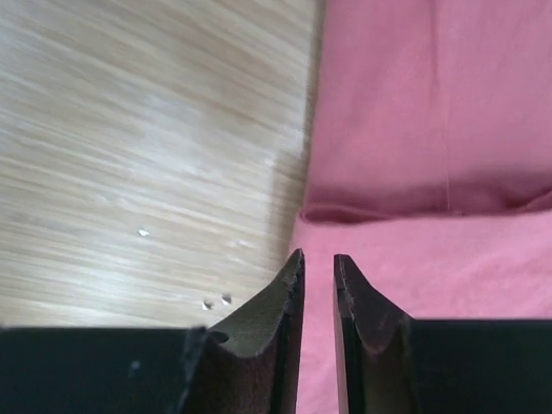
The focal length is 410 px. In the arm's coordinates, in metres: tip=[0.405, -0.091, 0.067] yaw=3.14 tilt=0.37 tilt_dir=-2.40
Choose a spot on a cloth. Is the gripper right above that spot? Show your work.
Cloth: at (487, 169)
Where the gripper would land: (289, 183)
Gap right in the image ≈ 0.102 m
Gap up in the image ≈ -0.005 m (measured in the arm's xy plane; from this camera angle, the point appears above the landing spot)
Image right, in the arm's axes = (cos(yaw), sin(yaw)) = (cos(3.14), sin(3.14)) = (-1.000, 0.002)
Image up, in the arm's axes = (-sin(yaw), cos(yaw)) = (-0.002, -1.000)
Move = gap right × image right + gap up × image up = 0.102 × (-1.000, 0.002) + (-0.005) × (-0.002, -1.000) = (-0.102, 0.005) m
Goal = tip + move = (0.405, -0.091) + (-0.102, 0.005) = (0.303, -0.086) m
Distance to move = √((-0.102)² + 0.005²) = 0.102 m
Lined up (within 0.02 m)? 0.102 ≥ 0.02, so no
